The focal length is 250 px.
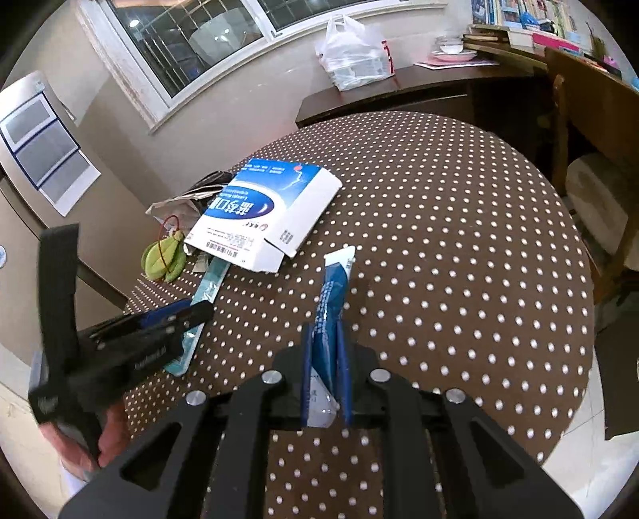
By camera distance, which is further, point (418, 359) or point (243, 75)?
point (243, 75)

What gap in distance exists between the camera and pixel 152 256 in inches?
10.33

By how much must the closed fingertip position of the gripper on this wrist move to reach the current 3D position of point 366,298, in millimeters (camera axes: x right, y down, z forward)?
(28, -16, 24)

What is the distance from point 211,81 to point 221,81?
4.9 centimetres

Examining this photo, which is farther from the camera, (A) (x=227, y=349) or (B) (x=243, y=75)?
(B) (x=243, y=75)

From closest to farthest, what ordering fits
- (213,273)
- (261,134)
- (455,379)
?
(455,379)
(213,273)
(261,134)

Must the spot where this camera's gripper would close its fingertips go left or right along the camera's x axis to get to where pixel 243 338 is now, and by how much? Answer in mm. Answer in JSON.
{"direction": "left", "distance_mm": 59}

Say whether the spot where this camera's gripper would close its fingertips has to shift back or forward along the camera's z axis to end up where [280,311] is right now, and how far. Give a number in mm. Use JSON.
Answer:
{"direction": "forward", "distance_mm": 45}

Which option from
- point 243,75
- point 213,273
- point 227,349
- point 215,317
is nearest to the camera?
point 227,349

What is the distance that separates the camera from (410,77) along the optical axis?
2.039 feet

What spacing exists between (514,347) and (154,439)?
156mm

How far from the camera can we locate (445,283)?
13.5 cm

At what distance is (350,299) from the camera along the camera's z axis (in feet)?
0.517

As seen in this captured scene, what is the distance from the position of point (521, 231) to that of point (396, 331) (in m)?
0.115

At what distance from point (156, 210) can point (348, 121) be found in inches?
12.56

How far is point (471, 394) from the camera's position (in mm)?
93

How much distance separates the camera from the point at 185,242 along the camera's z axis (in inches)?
8.33

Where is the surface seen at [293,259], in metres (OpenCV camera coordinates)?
(-0.022, -0.005, 0.202)

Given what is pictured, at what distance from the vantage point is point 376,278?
160 millimetres

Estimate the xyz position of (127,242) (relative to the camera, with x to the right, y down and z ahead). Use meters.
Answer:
(-0.832, -0.103, 0.814)

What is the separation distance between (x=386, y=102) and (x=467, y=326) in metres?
0.717

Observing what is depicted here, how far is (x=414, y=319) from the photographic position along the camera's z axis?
13.1 centimetres

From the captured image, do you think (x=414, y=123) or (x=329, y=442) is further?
(x=414, y=123)

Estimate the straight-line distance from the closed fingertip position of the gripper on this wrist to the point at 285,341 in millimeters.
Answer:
40

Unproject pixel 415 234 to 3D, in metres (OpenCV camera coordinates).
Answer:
(0.068, -0.023, 0.166)

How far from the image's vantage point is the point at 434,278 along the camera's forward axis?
140 mm

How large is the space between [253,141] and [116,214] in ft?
2.456
